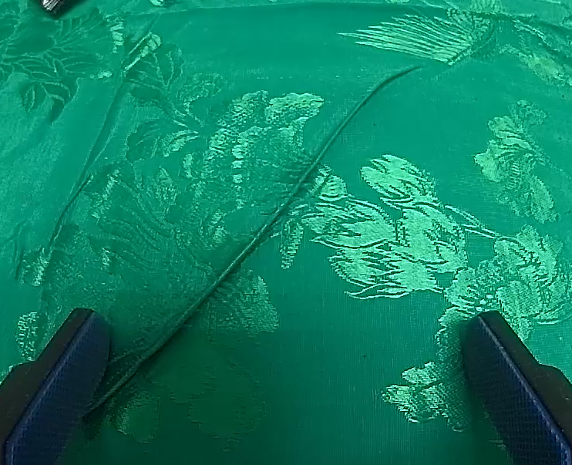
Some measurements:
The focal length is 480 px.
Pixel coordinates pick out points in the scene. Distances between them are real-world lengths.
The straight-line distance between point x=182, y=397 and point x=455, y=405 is seven centimetres.
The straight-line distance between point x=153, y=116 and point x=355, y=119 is seven centimetres.
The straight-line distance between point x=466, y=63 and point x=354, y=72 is five centimetres.
